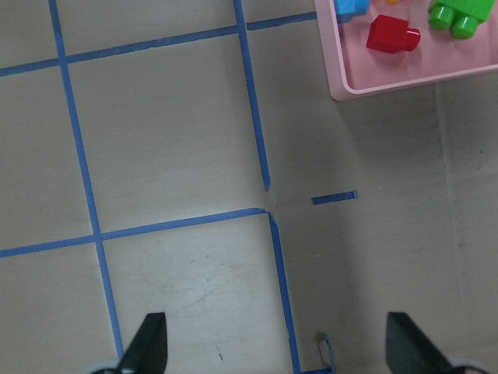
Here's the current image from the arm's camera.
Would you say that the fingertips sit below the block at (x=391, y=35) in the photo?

Yes.

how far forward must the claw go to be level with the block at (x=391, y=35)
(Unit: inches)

About 11.8 inches.

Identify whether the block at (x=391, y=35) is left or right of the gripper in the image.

Pretty sure it's right.

